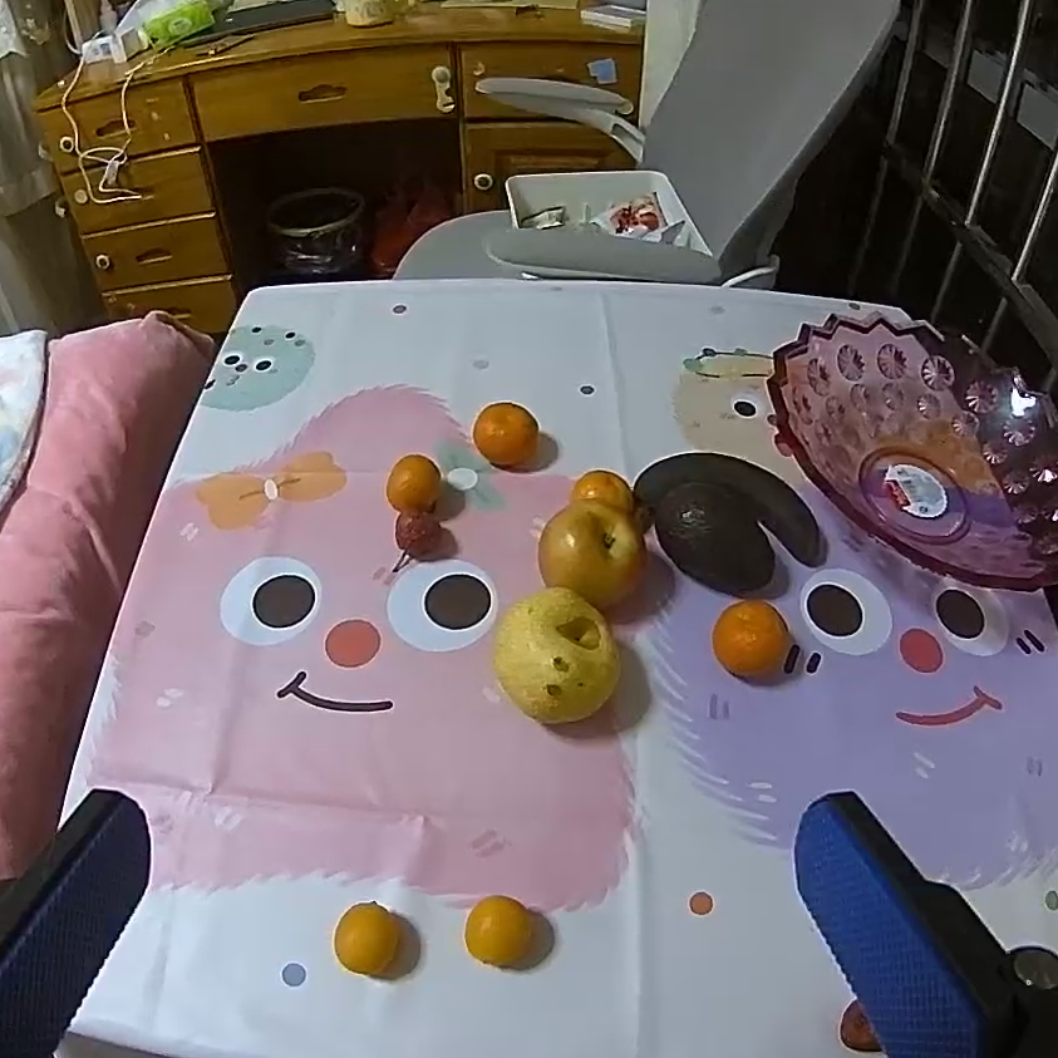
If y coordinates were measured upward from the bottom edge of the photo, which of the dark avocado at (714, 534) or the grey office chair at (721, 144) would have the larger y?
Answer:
the grey office chair
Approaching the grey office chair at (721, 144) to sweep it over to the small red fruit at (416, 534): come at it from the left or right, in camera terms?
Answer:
right
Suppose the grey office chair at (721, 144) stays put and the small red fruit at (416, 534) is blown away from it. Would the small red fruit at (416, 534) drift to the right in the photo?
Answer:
no
